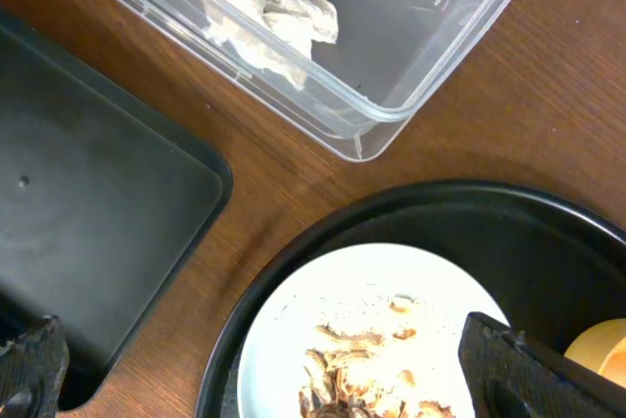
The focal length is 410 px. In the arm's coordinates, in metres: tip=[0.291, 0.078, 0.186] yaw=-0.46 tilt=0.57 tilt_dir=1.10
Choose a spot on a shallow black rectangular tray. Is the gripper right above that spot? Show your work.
Shallow black rectangular tray: at (47, 196)
Going straight down, the gripper lands at: (263, 273)
Offset right in the picture ≈ -0.157 m
Offset up in the picture ≈ 0.052 m
Picture right, in the arm's axes = (cos(yaw), sin(yaw)) = (cos(-0.46), sin(-0.46)) = (0.896, -0.444)
Picture up, in the arm's axes = (-sin(yaw), cos(yaw)) = (0.444, 0.896)
Move = offset right * picture right + offset up * picture up = -0.157 * (0.896, -0.444) + 0.052 * (0.444, 0.896) = (-0.118, 0.116) m
Target = tip + move = (0.291, 0.078) + (-0.118, 0.116) = (0.173, 0.194) m
Length of the move = sqrt((-0.118)^2 + 0.116^2) = 0.165 m
Lined up (within 0.02 m)? 0.165 >= 0.02, so no
